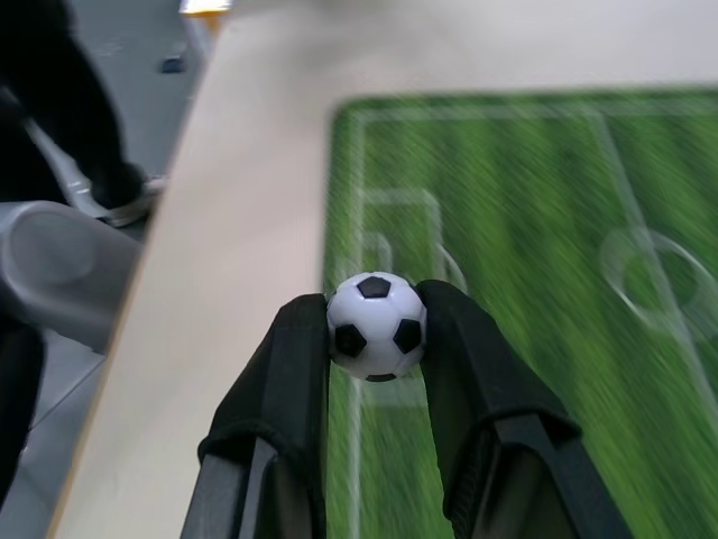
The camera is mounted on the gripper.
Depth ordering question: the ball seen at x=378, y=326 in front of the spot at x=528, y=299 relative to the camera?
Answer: yes
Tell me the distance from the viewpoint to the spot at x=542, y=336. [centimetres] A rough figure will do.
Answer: 15 cm
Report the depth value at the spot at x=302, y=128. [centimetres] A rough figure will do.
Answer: 21 cm
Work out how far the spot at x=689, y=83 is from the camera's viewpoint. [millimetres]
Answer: 203 mm
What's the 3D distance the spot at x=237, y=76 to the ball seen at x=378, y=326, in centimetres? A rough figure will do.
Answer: 19 cm
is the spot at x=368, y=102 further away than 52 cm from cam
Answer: no
